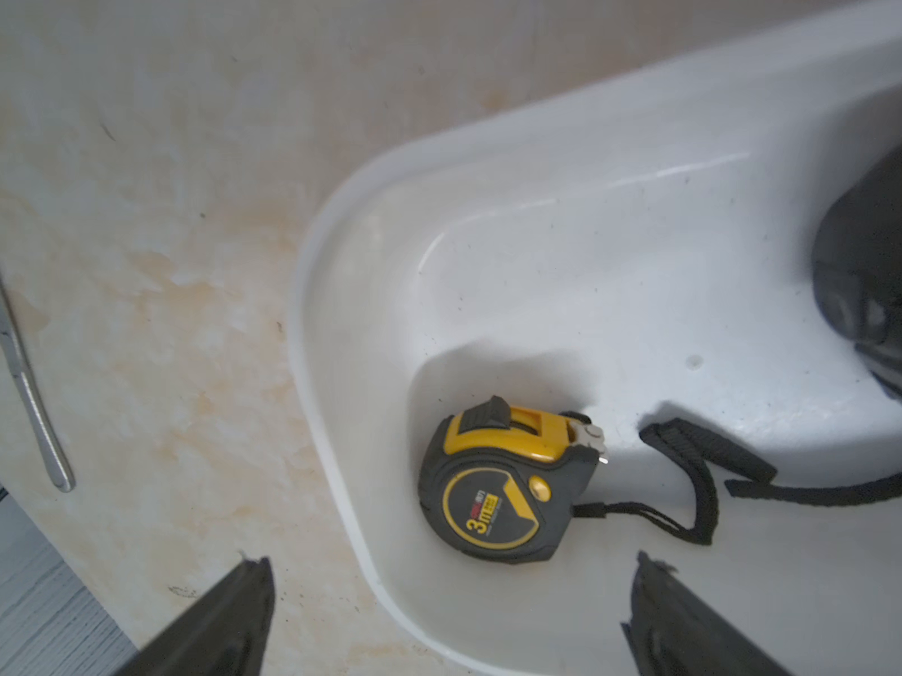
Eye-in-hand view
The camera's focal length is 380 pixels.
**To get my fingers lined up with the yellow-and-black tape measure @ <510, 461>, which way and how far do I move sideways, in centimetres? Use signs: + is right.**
+2.7

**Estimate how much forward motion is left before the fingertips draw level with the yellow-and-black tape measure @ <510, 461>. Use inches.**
1.7

